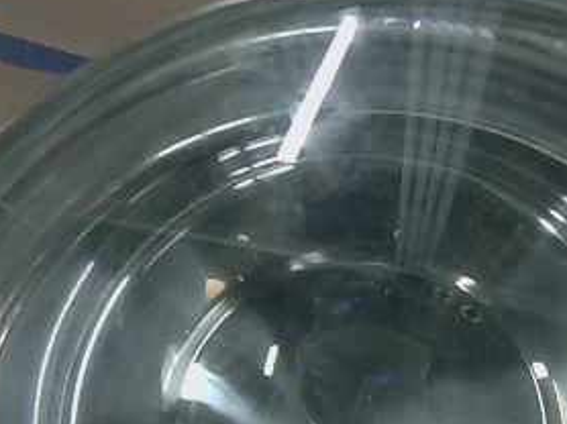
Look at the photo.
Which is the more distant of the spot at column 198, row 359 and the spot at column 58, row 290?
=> the spot at column 198, row 359
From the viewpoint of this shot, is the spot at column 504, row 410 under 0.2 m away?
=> no
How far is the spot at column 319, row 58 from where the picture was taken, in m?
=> around 0.223 m
